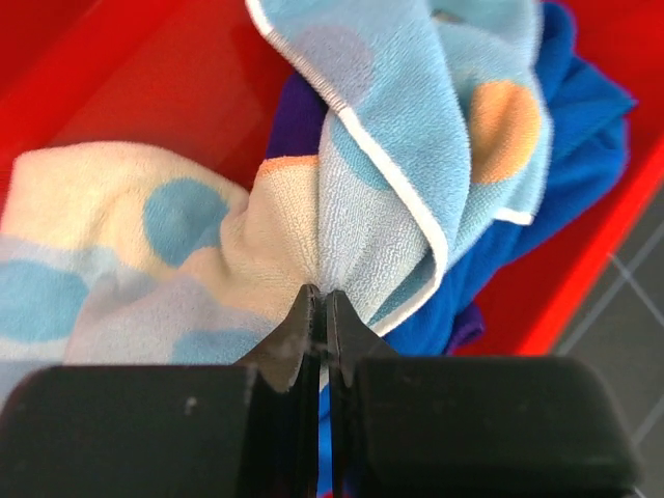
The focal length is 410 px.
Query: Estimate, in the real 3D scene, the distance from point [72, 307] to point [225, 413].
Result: Approx. 20.1 cm.
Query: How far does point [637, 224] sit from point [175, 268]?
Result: Approx. 32.1 cm.
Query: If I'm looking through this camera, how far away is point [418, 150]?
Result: Approx. 14.3 cm.
